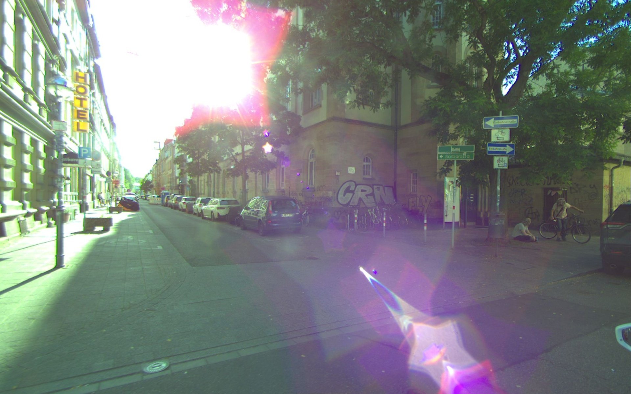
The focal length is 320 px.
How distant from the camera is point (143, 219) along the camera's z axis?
55.7 feet

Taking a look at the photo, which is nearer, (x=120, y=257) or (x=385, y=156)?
(x=120, y=257)

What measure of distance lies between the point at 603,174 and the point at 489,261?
1131 cm

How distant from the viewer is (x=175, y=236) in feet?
35.6

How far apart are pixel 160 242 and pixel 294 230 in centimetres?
528

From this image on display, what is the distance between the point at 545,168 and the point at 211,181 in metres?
35.3

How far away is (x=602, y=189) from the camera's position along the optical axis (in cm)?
1446

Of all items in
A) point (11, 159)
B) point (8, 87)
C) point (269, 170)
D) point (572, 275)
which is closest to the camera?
point (572, 275)

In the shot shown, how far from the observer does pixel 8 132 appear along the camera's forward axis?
32.8ft

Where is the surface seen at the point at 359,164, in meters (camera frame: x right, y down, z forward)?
(2.10, -1.74, 16.50)

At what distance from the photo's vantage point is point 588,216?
14549 millimetres

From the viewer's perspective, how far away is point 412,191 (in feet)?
54.1

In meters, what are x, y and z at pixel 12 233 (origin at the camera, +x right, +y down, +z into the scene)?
(-9.40, 1.00, 9.95)

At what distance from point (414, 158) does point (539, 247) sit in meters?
7.59

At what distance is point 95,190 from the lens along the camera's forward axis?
123ft

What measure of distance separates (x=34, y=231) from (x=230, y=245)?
264 inches

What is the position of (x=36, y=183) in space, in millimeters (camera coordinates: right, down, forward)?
(-11644, -634, 13387)

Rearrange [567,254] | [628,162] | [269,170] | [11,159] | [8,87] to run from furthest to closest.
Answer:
[269,170] → [628,162] → [11,159] → [8,87] → [567,254]

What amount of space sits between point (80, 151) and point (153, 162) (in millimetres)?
52098

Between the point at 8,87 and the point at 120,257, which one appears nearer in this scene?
the point at 120,257

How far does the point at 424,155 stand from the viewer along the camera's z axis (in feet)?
51.8

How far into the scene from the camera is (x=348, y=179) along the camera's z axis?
1623 cm

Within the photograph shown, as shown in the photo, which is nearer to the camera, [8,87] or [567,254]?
[567,254]
